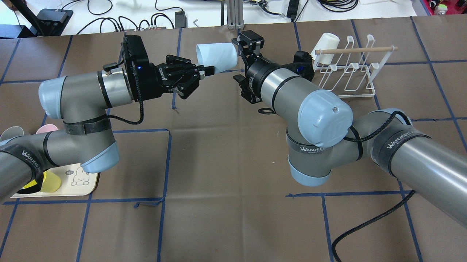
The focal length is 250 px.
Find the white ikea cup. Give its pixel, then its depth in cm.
(328, 41), 81.9 cm
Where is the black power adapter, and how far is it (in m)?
(180, 19), 1.207 m
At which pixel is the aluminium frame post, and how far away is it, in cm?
(235, 21), 103.4 cm
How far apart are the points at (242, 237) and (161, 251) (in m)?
0.235
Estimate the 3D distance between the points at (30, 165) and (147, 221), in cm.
39.1
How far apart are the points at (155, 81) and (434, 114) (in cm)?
91.0
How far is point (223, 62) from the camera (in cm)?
58.7
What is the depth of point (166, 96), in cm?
95.2
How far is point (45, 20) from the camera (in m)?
1.243
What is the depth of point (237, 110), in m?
0.910
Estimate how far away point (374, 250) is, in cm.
71.2
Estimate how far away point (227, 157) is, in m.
0.840
